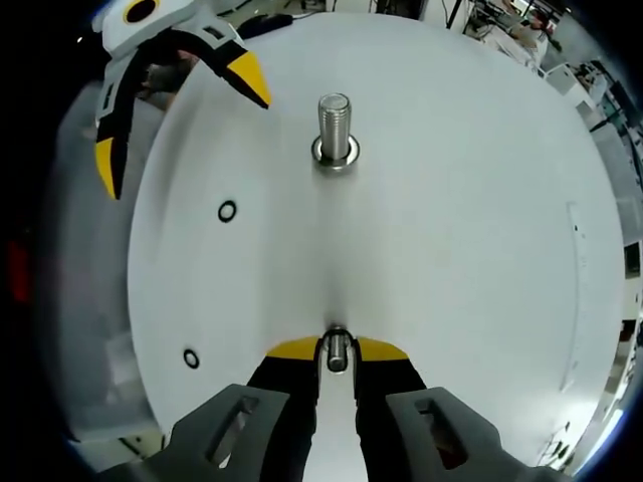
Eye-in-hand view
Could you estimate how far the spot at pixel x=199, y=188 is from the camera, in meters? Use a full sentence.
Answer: From the viewpoint of this photo, the spot at pixel x=199, y=188 is 0.165 m away.
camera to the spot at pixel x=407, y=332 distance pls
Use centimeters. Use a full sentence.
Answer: In camera coordinates, the spot at pixel x=407, y=332 has a depth of 13.9 cm.
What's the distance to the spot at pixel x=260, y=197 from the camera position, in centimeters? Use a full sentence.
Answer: Measured from the camera, the spot at pixel x=260, y=197 is 16.0 cm away.
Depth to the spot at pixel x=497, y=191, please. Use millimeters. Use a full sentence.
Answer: The spot at pixel x=497, y=191 sits 154 mm from the camera.
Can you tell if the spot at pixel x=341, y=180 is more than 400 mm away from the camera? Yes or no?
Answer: No.
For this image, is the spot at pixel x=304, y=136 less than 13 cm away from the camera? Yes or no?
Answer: No.
